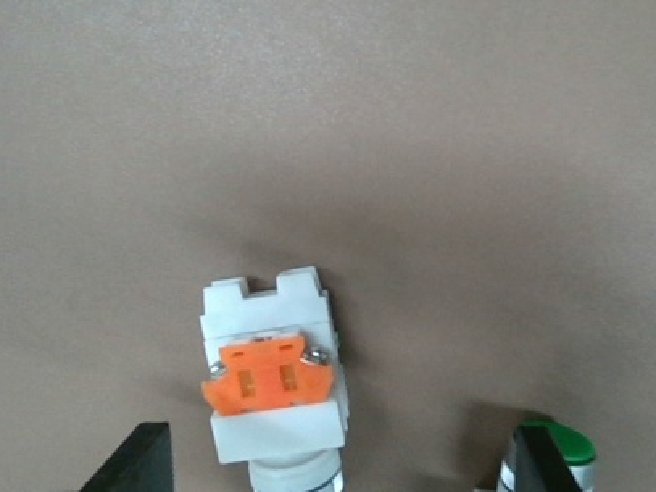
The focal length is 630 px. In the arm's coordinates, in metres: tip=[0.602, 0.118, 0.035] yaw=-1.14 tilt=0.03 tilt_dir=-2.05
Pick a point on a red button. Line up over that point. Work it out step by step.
Red button: at (276, 405)
Where the gripper would land: (345, 440)
Offset right in the image: about -0.019 m
Offset up in the image: about 0.011 m
Image right, in the arm's axes = (cos(yaw), sin(yaw)) = (cos(-1.14), sin(-1.14)) = (0.418, -0.909)
Image up, in the arm's axes = (-sin(yaw), cos(yaw)) = (0.909, 0.418)
Move = offset right * image right + offset up * image up = -0.019 * (0.418, -0.909) + 0.011 * (0.909, 0.418) = (0.002, 0.022) m
New position = tip + move = (0.602, 0.118) + (0.002, 0.022) = (0.604, 0.140) m
Distance to move = sqrt(0.002^2 + 0.022^2) = 0.022 m
Lined up to begin with (within 0.02 m)? 0.022 >= 0.02, so no
